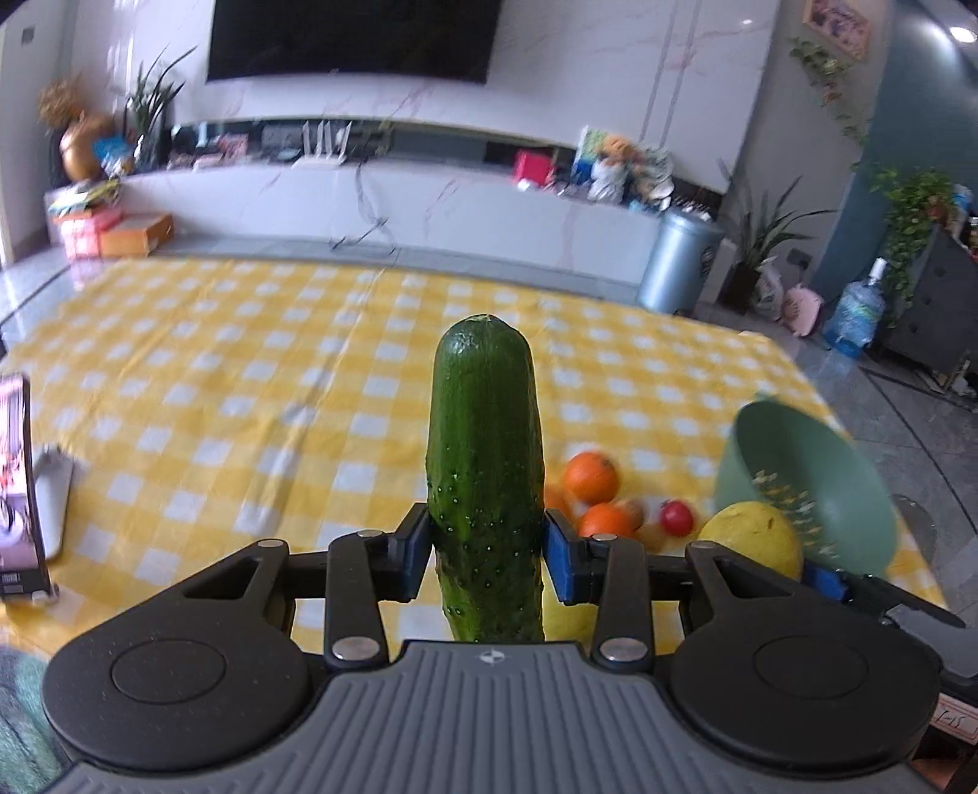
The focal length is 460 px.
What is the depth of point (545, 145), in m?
1.74
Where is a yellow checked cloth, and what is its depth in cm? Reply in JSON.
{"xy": [225, 404], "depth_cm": 36.6}
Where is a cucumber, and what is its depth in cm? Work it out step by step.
Location: (483, 462)
Edge pixels: (427, 478), (543, 478)
Apparent span = 543 - 427 = 116 px
True span ≈ 3.3 cm
Depth = focal length × true span / apparent span = 460 × 3.3 / 116 = 13.1 cm
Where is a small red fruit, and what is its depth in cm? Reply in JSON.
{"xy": [677, 519], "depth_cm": 33.6}
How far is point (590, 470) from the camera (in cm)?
34.4
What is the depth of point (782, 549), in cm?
18.1
